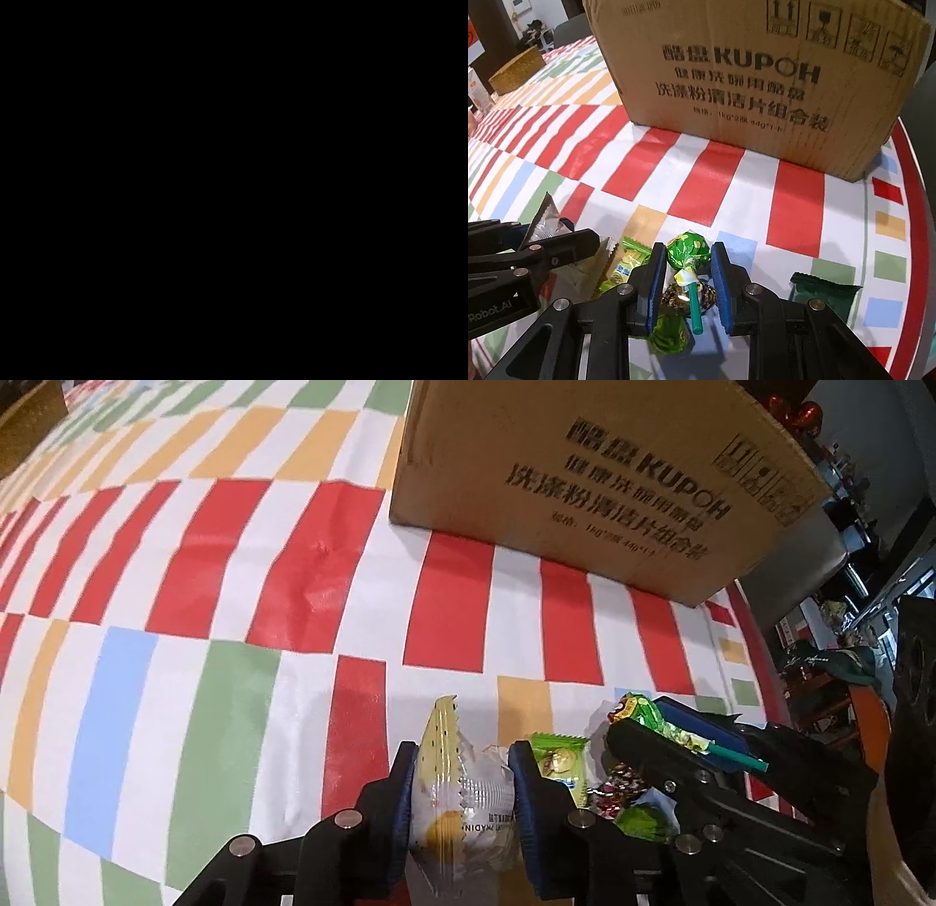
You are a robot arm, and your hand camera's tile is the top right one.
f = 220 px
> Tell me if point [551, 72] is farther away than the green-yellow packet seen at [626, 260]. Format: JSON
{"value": true}
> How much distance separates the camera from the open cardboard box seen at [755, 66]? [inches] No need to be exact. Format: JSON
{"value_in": 4}
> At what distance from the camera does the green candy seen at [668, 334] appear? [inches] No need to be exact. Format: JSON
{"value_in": 4}
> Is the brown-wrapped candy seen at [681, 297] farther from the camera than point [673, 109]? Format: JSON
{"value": false}
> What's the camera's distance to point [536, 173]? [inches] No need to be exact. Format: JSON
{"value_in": 8}
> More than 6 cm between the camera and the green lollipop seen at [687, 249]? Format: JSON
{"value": true}
